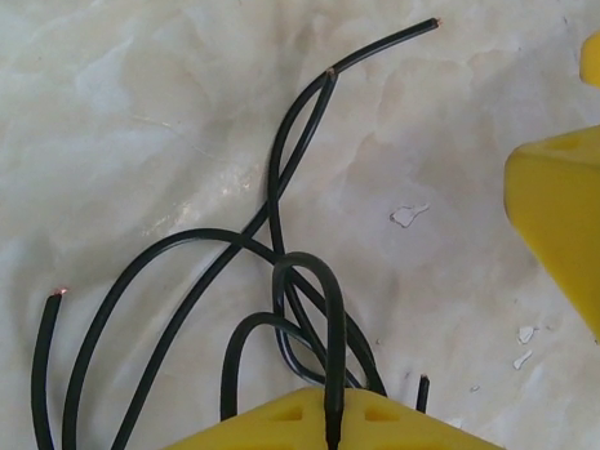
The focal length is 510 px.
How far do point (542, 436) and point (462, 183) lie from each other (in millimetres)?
107

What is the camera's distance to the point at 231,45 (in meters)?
0.154

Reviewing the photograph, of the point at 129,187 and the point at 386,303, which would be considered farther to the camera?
the point at 386,303

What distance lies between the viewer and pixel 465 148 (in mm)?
187

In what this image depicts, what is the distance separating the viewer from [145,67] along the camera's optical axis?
0.474 feet

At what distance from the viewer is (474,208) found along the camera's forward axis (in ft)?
0.614

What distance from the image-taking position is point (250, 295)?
6.02 inches

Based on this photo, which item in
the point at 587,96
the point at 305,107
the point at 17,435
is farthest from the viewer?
the point at 587,96

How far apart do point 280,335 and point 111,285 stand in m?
0.050

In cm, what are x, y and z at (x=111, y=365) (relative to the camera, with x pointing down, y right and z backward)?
(3.8, -5.0, -13.8)

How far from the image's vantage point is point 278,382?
0.155 m

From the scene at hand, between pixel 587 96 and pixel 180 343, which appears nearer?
pixel 180 343

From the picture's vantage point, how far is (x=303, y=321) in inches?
6.07

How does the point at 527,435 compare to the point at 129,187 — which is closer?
the point at 129,187

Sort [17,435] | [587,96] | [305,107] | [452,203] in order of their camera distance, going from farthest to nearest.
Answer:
[587,96] > [452,203] > [305,107] > [17,435]

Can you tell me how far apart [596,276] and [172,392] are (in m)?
0.113

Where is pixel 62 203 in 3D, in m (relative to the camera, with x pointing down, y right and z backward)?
(-0.006, -0.062, -0.135)

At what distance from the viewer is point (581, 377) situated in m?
0.205

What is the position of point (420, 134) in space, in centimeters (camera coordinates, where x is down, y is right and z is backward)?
(-3.2, 4.3, -17.9)

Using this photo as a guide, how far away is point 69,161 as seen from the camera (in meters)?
0.136

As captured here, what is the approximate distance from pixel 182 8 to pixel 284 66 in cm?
3.4

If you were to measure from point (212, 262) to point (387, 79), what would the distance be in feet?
0.285

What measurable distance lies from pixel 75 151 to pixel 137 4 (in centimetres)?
4.5
